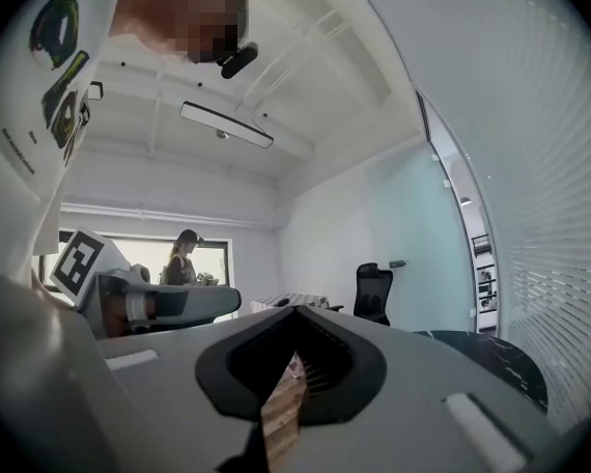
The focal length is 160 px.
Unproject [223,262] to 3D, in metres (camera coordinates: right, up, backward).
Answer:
(-1.499, -0.557, -3.089)

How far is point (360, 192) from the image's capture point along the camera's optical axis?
6.896 ft

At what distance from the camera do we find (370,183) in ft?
6.482

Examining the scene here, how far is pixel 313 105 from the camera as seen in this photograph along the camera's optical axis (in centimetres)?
201.9

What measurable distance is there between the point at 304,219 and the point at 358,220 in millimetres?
1132

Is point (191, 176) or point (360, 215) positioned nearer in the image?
point (360, 215)

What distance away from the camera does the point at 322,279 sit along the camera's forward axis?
256.4cm

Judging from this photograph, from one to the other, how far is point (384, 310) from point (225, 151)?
11.570 feet

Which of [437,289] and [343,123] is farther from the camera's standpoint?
[343,123]

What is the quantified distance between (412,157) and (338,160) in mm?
1208

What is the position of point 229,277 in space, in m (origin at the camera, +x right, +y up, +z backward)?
(-1.330, -0.833, -3.000)

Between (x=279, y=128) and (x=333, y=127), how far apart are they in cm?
99.6

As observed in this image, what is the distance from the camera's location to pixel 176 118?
1.732m

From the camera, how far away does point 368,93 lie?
5.660 ft

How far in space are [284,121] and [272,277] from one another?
3126 millimetres

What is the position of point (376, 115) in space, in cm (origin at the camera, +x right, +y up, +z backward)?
(128.8, 191.4, -191.5)

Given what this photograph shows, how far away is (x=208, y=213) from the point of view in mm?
2329

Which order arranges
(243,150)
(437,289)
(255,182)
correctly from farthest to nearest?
(255,182) → (243,150) → (437,289)

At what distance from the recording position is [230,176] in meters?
3.024

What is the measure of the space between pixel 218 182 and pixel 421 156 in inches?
132.85

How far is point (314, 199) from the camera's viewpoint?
9.179 feet

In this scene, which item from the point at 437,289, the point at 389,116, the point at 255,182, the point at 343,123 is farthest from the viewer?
the point at 255,182

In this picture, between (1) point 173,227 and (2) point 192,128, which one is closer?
(2) point 192,128
